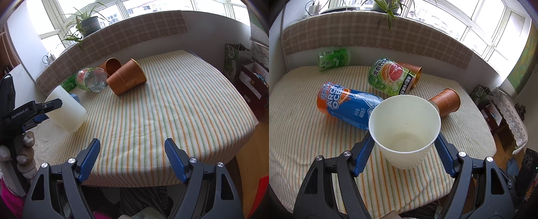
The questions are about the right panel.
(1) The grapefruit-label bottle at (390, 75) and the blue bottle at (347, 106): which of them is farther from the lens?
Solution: grapefruit-label bottle
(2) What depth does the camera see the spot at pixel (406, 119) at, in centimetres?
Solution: 14
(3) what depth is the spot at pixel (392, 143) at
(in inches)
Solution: 6
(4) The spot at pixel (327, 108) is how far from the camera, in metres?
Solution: 0.14
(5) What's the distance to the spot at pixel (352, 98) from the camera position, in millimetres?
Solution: 150
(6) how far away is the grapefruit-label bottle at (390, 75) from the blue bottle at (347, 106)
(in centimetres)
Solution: 11
